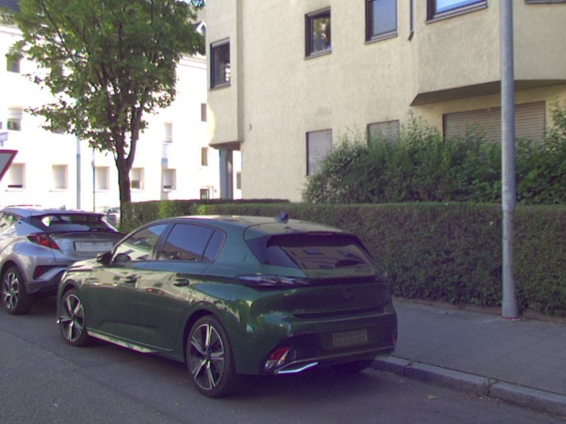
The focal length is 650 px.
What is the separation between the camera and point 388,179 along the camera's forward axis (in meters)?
10.7

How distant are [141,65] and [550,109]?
1133cm

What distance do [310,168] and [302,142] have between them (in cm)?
64

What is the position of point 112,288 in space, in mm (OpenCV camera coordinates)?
(-1685, 738, 6467)

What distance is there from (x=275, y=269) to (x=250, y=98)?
1231cm

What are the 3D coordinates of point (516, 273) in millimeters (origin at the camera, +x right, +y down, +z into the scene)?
(3365, 856, 9403)

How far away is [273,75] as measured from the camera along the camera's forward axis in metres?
16.0

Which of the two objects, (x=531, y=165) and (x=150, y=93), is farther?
(x=150, y=93)

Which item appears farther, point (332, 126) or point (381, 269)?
point (332, 126)

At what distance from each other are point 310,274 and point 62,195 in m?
34.6

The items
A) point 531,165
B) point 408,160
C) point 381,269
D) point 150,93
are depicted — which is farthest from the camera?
point 150,93

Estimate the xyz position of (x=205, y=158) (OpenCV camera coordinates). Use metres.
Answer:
(-5.54, -3.73, 46.25)

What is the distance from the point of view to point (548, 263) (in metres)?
7.42

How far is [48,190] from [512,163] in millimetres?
32862

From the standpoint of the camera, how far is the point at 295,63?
50.5 feet

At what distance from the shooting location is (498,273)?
826 cm

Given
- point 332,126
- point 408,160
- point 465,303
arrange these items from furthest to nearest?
1. point 332,126
2. point 408,160
3. point 465,303

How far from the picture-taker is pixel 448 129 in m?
12.2

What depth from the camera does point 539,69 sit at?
33.3 ft

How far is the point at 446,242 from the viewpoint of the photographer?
8419 millimetres

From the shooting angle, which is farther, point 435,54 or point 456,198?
point 435,54

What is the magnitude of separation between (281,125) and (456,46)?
5.84m

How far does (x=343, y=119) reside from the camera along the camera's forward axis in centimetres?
1419
